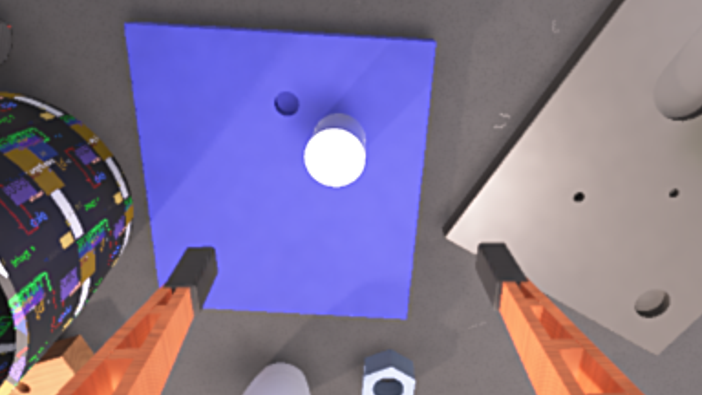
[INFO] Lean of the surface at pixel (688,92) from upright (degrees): 90 degrees
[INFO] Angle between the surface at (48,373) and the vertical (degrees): 90 degrees
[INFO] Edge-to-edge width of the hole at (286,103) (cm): 1.3 centimeters
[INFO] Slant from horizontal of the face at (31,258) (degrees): 90 degrees
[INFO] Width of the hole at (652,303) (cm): 2.1 centimeters
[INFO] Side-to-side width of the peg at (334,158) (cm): 2.7 centimeters
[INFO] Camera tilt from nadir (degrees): 24 degrees
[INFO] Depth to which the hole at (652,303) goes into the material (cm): 0.7 centimeters
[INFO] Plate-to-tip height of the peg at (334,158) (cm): 3.0 centimeters
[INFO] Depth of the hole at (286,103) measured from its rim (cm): 0.8 centimeters
